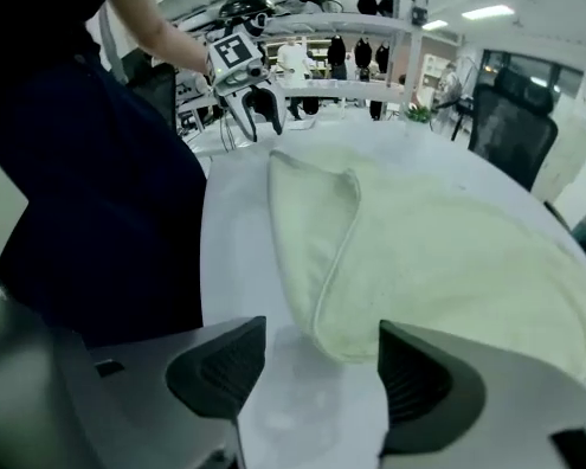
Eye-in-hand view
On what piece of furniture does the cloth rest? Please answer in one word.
Table
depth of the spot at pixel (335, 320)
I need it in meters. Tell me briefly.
The camera is 0.145 metres from the spot at pixel (335, 320).
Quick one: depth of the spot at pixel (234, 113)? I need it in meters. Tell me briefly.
Its depth is about 0.279 metres.
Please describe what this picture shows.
A pale green cloth with a folded edge lies on a white table in front of a gripper's dark jaws, while a person in dark clothing stands at the left and a device bearing a black-and-white square marker is near the far side of the table.
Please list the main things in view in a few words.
Cloth, table, person, gripper jaws, marked device, chair, shelves
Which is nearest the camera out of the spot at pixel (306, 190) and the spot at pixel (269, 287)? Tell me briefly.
The spot at pixel (269, 287) is nearer the lens.
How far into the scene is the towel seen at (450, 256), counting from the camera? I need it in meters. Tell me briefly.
It's 0.162 metres away.
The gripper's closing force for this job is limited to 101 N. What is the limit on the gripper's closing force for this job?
101 N
